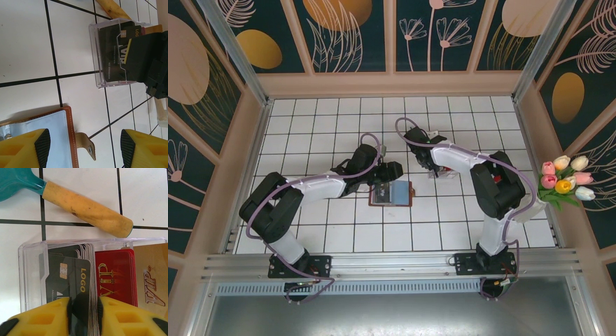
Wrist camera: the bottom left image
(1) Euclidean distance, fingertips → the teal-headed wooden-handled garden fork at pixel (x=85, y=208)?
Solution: 9.0 centimeters from the fingertips.
